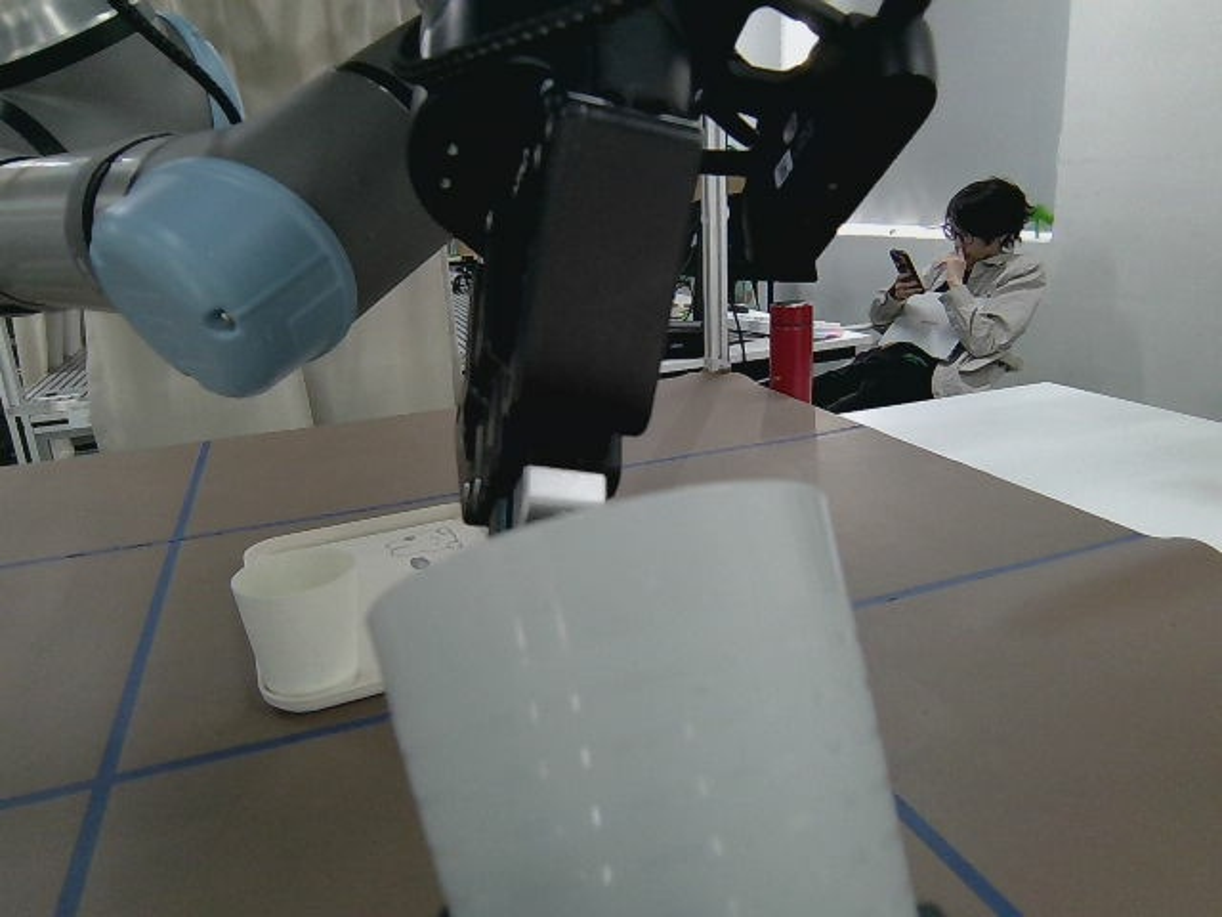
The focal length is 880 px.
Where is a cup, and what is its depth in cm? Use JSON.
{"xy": [629, 705], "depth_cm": 11.0}
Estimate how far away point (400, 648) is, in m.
0.126
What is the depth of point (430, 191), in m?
0.270
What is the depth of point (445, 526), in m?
0.860
